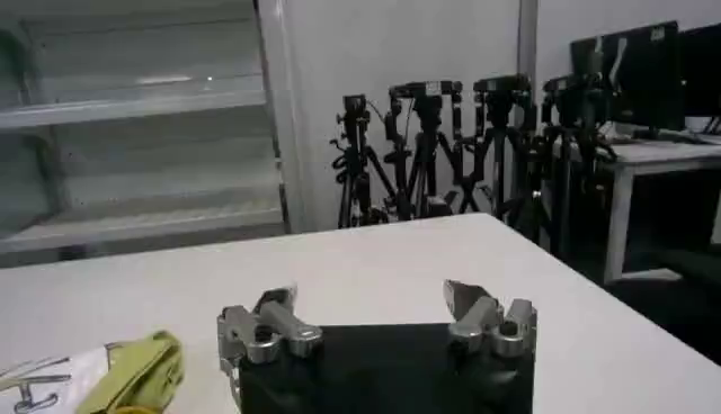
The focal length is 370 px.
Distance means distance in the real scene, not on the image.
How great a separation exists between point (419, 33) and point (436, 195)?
0.747 meters

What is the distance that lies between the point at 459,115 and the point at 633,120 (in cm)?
74.5

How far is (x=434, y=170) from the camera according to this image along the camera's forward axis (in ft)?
4.529

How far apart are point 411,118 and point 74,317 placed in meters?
1.282

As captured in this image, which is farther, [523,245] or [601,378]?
[523,245]

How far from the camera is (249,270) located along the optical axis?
2.010ft

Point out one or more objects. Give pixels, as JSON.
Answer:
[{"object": "shirt", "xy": [138, 366]}]

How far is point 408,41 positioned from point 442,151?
0.552m

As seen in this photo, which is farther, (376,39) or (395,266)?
(376,39)

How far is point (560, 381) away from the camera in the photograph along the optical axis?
32.3cm

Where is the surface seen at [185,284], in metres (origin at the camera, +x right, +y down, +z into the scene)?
(-0.282, 0.110, 0.583)

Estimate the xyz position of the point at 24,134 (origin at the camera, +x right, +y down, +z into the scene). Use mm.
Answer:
(-1236, -289, 1339)

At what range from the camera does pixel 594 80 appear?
1221 mm

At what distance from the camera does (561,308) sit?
1.398ft

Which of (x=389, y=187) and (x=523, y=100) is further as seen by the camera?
(x=389, y=187)

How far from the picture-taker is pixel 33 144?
4.480ft

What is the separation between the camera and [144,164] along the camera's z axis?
147.3 centimetres

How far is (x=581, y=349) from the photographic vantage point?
1.178 feet
